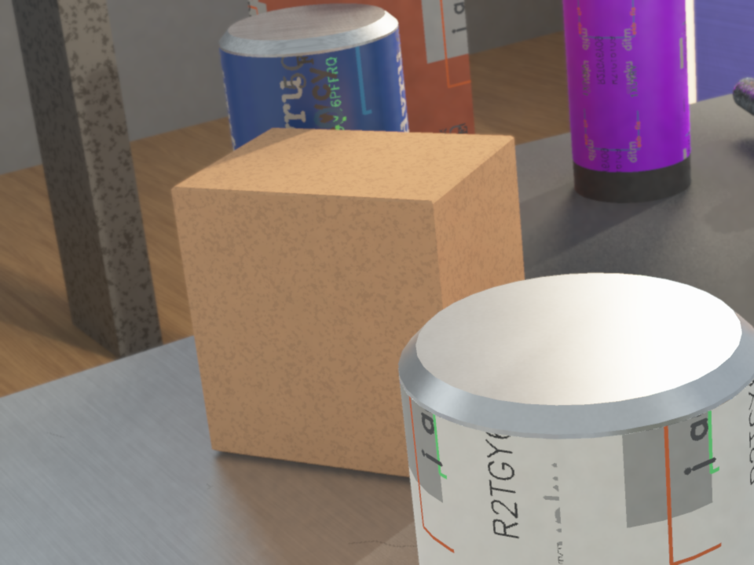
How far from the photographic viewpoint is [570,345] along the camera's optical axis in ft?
1.04

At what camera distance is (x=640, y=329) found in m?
0.32

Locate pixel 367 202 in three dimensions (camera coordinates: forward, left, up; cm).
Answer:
(46.9, 0.3, 2.4)

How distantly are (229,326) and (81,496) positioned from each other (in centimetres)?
7.4

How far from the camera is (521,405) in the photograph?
296 millimetres

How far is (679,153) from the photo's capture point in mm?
722

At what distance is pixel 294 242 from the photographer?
486 millimetres

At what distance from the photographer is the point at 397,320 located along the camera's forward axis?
18.92 inches

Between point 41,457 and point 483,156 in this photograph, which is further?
point 41,457

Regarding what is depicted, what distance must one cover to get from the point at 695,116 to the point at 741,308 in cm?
26.2

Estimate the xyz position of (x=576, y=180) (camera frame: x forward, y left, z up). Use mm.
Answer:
(741, -94, 48)

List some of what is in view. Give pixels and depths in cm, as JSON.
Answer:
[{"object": "box", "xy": [335, 279], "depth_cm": 48.5}]

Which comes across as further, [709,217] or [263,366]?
[709,217]

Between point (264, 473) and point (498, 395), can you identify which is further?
point (264, 473)

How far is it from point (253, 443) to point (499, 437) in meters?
0.24

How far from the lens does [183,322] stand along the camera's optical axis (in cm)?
290.5

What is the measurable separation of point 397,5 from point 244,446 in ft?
0.73

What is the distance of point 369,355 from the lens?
490mm
